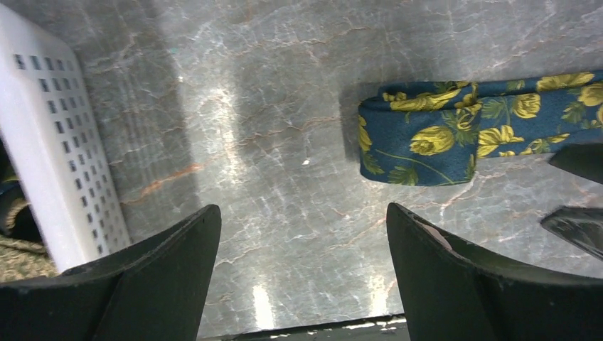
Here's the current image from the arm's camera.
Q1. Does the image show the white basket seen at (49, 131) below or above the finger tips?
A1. above

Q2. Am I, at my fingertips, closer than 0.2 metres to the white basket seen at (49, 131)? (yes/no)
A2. yes

